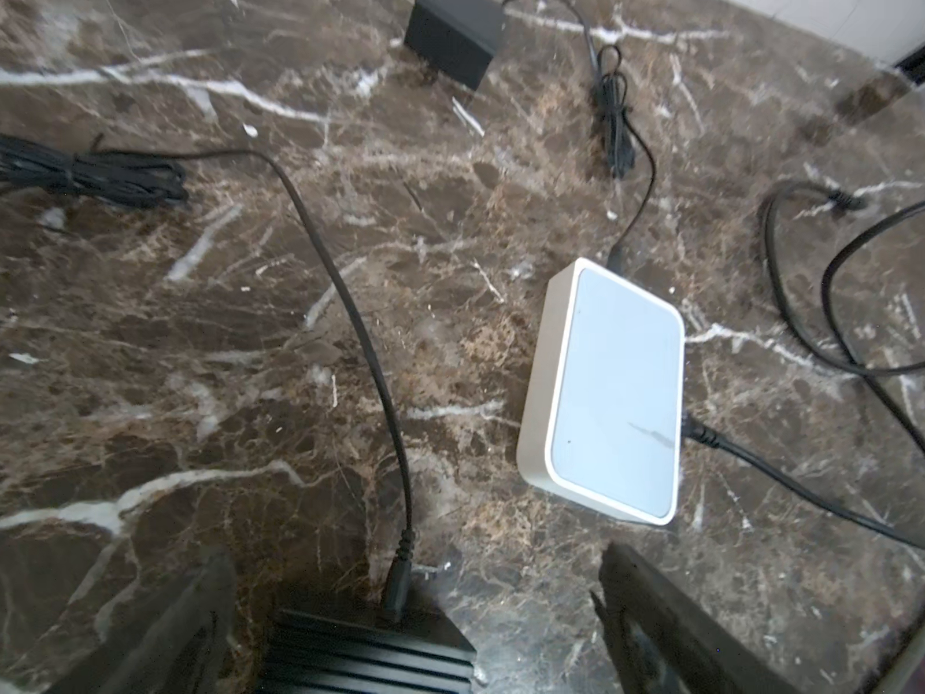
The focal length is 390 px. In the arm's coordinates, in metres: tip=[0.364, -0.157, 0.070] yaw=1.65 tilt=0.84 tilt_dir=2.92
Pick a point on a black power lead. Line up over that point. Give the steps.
Black power lead: at (847, 362)
Going straight down, the gripper lands at: (362, 541)
Gap right in the picture ≈ 0.345 m
Gap up in the picture ≈ 0.093 m
Picture right, in the arm's axes = (cos(yaw), sin(yaw)) = (cos(1.65), sin(1.65)) = (-0.079, 0.997)
Picture up, in the arm's axes = (-sin(yaw), cos(yaw)) = (-0.997, -0.079)
Move = gap right * picture right + gap up * picture up = 0.345 * (-0.079, 0.997) + 0.093 * (-0.997, -0.079) = (-0.120, 0.337) m
Goal = tip + move = (0.364, -0.157) + (-0.120, 0.337) = (0.244, 0.180) m
Length of the move = sqrt((-0.120)^2 + 0.337^2) = 0.358 m
Lined up already (within 0.02 m)? 0.358 >= 0.02, so no
